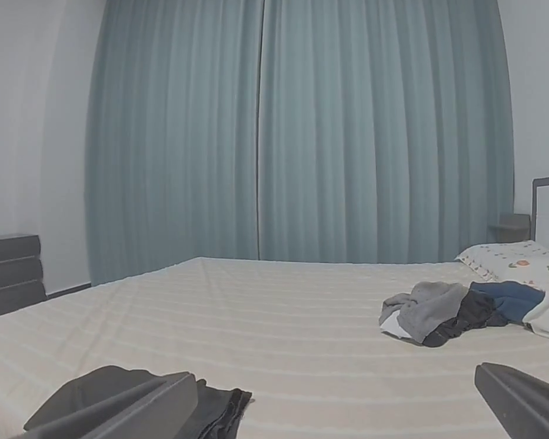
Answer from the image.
what depth is the point at 223,60 at
No need to be exact.
=> 2.1 m
Distance between the point at 156,104 and the point at 240,229 please
No need to be exact.
=> 1.2 m
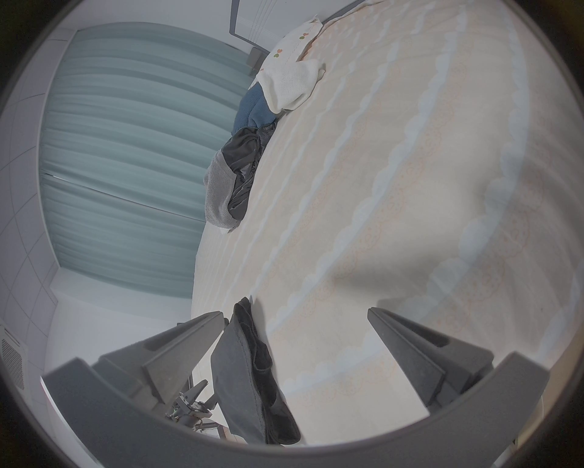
what depth is the point at 178,309 at
No need to be exact.
=> 2.1 m
Distance between the point at 409,261 and the point at 313,313 please
No need to be exact.
=> 0.1 m
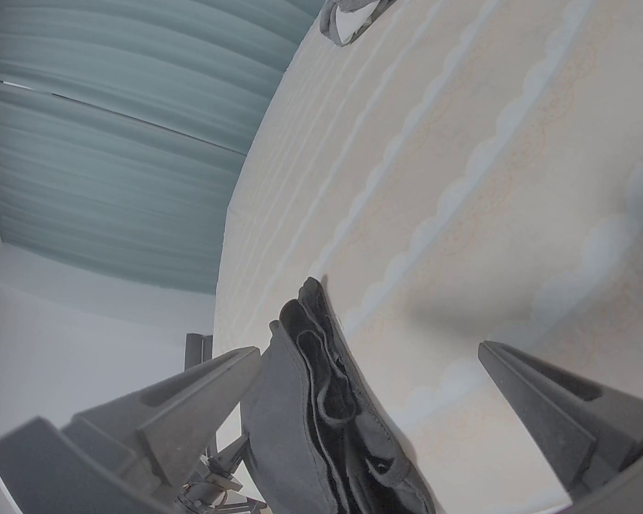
what depth is the point at 493,88 at
No need to be exact.
=> 0.1 m
Distance between the point at 212,164 and the point at 485,342 please
No need to be exact.
=> 1.8 m
